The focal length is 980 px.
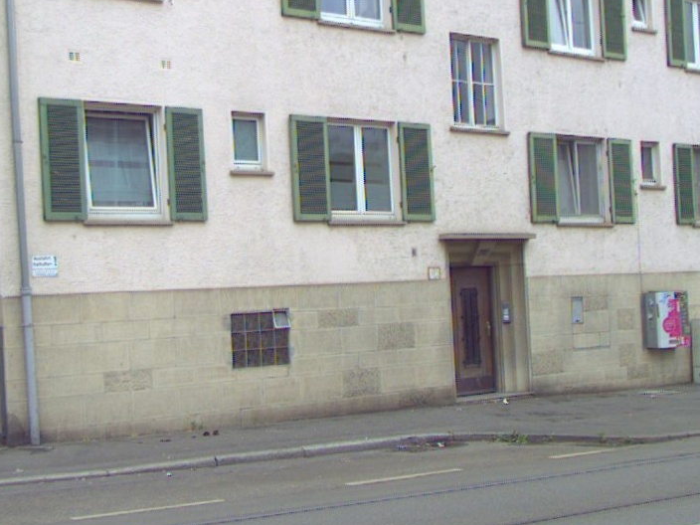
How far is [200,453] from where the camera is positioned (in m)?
10.9

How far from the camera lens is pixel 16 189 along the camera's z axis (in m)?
11.7

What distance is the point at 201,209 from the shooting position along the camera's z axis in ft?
44.3

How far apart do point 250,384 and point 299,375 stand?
88 cm

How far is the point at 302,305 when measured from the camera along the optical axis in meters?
14.5

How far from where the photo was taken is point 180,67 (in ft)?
44.1

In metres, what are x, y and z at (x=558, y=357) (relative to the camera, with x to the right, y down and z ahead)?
(3.59, 1.62, 18.12)

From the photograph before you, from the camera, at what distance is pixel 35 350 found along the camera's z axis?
38.7ft

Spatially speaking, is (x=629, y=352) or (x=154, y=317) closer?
(x=154, y=317)

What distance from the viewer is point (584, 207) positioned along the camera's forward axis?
62.1 ft

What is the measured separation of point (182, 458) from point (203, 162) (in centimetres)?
457

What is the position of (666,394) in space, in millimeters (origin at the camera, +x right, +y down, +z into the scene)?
(4879, 2001, 16395)

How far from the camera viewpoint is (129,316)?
12.7 metres

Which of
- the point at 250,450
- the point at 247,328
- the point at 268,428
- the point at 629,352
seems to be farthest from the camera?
the point at 629,352

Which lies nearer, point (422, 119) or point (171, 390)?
point (171, 390)

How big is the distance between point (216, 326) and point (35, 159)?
11.0ft

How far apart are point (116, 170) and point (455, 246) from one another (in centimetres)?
634

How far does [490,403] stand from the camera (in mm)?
15139

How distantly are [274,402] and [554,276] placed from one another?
632cm

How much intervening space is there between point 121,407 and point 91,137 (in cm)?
352

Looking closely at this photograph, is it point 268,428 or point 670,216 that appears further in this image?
point 670,216

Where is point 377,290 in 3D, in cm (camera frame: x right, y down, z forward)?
(37, 42, 1546)

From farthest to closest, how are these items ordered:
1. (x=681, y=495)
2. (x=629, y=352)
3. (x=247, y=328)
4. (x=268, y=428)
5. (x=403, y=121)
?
(x=629, y=352)
(x=403, y=121)
(x=247, y=328)
(x=268, y=428)
(x=681, y=495)
